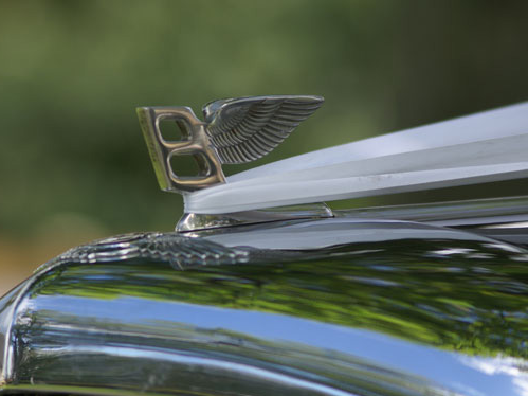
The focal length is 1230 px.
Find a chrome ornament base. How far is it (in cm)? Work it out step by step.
Position in the image: (252, 216)
Edges: (176, 227), (330, 210)
Apparent span = √((330 - 176)² + (227 - 210)²) = 155 px
Physical span ≈ 8.9 cm
Distance = focal length × physical span / apparent span = 1230 × 8.9 / 155 = 70.6 cm
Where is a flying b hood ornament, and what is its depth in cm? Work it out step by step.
Position in the image: (222, 136)
Edges: (150, 155), (322, 102)
Apparent span = √((322 - 150)² + (155 - 102)²) = 180 px
Physical span ≈ 10.7 cm
Distance = focal length × physical span / apparent span = 1230 × 10.7 / 180 = 73.1 cm
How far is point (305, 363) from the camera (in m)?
0.562
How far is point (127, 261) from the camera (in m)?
0.633
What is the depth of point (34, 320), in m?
0.621
